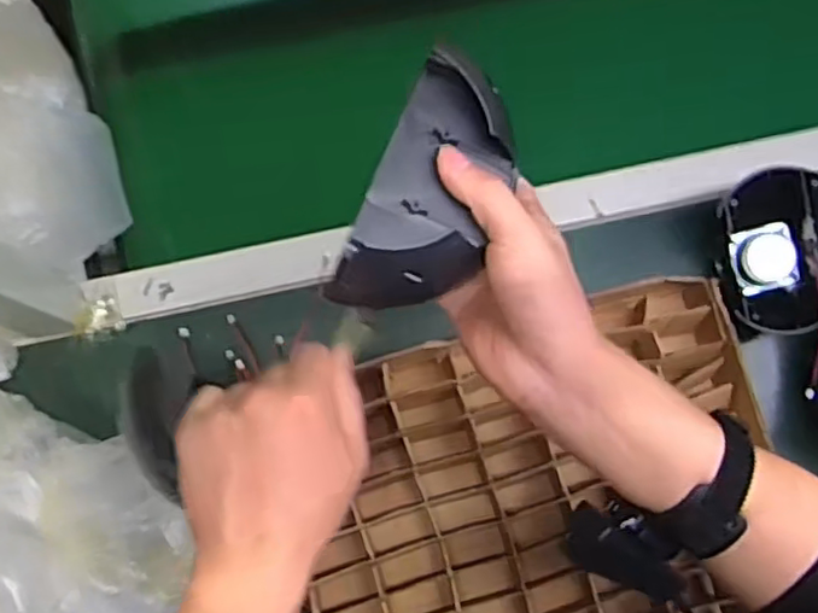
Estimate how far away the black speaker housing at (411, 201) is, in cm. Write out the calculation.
Opposite edges: (471, 62), (363, 309)
True size ≈ 12.4 cm
Size in the image = sqrt((471 - 363)^2 + (309 - 62)^2) = 270 px
Focal length ≈ 780 px
Distance from the camera = focal length * true size / size in the image = 780 * 12.4 / 270 = 35.8 cm
